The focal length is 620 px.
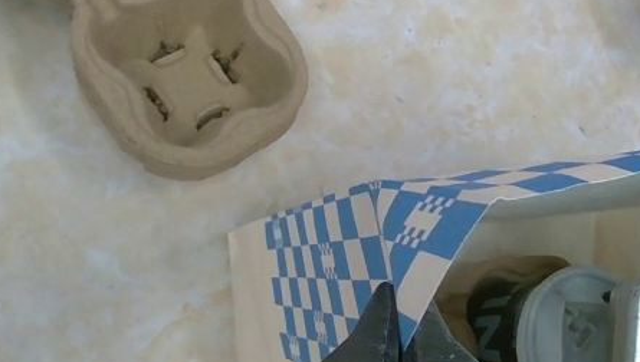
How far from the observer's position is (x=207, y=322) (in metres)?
0.37

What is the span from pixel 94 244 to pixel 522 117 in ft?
1.02

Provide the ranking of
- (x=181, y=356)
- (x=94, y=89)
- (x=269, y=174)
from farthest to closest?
(x=269, y=174), (x=181, y=356), (x=94, y=89)

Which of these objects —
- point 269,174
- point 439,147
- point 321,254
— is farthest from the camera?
point 439,147

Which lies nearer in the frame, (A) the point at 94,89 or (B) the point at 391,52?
(A) the point at 94,89

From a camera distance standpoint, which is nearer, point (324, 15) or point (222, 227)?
point (222, 227)

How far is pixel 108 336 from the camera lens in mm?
353

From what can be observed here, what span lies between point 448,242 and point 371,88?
1.054ft

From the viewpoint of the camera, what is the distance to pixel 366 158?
0.42 m

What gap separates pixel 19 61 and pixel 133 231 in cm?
11.6

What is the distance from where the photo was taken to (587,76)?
1.617 ft

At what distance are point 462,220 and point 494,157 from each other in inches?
13.28

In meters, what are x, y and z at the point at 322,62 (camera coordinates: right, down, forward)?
(0.003, -0.080, 0.433)

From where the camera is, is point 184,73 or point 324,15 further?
point 324,15

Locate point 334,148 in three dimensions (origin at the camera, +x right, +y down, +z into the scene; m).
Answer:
(0.011, -0.021, 0.418)

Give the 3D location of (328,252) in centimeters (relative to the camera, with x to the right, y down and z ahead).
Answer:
(0.3, 2.1, 18.7)

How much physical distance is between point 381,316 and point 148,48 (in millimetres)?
285

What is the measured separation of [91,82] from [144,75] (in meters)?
0.05

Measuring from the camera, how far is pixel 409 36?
45.6 centimetres

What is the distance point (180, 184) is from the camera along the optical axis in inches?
15.18

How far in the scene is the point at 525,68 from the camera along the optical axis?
47.8cm

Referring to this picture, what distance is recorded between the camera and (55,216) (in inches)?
14.32

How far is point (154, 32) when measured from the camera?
0.36 m
